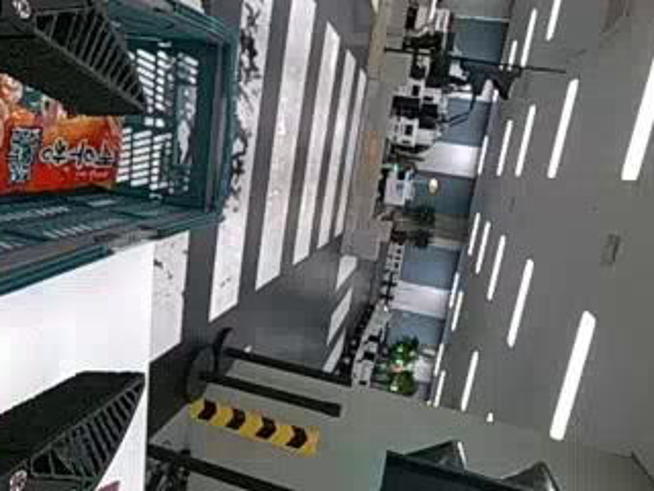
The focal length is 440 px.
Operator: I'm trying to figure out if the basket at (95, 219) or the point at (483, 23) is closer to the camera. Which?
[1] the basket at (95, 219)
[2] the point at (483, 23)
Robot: 1
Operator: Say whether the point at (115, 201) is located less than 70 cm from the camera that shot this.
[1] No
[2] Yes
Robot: 2
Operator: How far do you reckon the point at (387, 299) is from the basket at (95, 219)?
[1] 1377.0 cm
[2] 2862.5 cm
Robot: 1
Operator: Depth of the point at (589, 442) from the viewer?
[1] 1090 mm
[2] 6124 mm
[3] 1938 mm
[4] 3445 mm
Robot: 4
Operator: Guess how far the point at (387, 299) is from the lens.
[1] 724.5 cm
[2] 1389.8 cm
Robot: 2
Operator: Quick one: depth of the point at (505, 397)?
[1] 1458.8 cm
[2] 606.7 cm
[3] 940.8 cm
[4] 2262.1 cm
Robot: 2
